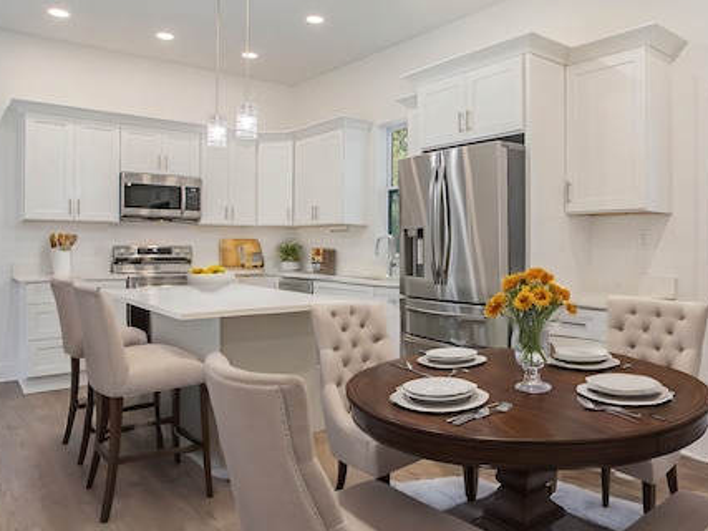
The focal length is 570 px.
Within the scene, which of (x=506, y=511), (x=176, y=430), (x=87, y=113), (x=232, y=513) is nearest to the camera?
(x=506, y=511)

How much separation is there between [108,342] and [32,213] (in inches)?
127

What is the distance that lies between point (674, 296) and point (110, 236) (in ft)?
16.7

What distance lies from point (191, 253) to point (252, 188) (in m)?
0.96

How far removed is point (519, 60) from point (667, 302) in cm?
179

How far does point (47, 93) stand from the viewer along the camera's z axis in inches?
220

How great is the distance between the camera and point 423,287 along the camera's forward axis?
3.96m

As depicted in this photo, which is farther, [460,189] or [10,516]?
[460,189]

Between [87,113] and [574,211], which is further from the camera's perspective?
[87,113]

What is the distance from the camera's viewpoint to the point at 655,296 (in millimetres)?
3237

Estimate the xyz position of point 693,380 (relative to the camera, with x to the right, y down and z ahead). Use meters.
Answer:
(1.16, 0.39, 1.84)

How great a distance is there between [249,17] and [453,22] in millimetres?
1731

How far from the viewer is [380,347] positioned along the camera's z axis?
265 cm

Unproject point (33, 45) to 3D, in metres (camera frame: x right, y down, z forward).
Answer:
(-2.93, -2.03, 5.52)

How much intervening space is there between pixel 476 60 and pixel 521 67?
38cm

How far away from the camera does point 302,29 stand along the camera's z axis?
5.08m

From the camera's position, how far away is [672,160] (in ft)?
10.6

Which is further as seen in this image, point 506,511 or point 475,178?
point 475,178

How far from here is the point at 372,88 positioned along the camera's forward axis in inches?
225

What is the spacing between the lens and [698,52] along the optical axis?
3.09 m

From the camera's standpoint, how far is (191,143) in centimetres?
607

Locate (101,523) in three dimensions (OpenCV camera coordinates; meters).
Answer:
(-1.07, 1.11, 2.61)

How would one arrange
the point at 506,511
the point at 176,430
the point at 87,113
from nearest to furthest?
the point at 506,511 → the point at 176,430 → the point at 87,113
